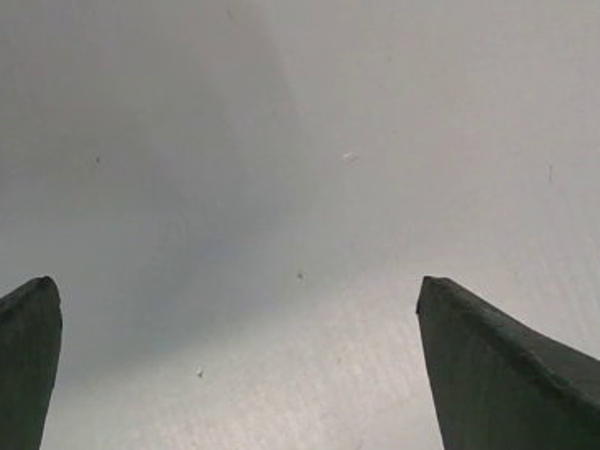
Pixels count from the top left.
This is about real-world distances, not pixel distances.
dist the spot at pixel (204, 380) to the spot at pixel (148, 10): 9.9 cm
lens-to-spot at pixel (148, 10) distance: 17.9 cm
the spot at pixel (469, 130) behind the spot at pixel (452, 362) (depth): 8.1 cm
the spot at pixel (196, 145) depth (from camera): 18.5 cm
